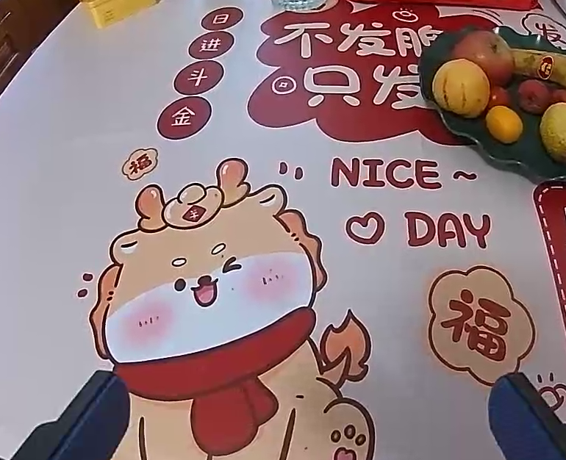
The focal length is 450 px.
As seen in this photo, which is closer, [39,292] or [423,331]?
[423,331]

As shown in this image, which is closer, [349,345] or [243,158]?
[349,345]

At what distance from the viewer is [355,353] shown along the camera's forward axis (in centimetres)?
28.6

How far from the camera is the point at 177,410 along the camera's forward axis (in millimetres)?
275

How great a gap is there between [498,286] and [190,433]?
0.238 meters

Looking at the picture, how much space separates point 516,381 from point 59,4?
6.738 ft

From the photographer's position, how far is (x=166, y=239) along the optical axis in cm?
35.3

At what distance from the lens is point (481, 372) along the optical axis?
26.8cm

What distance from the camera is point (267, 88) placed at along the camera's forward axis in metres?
0.449

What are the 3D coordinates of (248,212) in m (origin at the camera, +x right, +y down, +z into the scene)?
(-0.027, -0.014, 0.360)

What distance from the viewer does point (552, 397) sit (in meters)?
0.250

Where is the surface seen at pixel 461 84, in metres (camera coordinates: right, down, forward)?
(0.152, -0.127, 0.355)

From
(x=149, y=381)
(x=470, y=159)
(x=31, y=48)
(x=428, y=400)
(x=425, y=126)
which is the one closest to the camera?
(x=428, y=400)

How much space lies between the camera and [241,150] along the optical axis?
40.0 centimetres

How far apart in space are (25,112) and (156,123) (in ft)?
0.681

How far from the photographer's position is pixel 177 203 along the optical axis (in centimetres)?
37.2

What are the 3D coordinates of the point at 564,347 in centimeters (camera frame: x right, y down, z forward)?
(19.9, 8.2, 26.8)

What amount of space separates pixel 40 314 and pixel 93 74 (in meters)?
0.323

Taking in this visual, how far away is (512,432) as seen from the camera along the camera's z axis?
0.091 meters

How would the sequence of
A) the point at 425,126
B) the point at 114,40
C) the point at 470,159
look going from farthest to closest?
the point at 114,40, the point at 425,126, the point at 470,159

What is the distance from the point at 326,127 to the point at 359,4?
0.257m

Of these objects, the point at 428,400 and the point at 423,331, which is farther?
the point at 423,331

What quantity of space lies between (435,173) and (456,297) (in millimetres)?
115
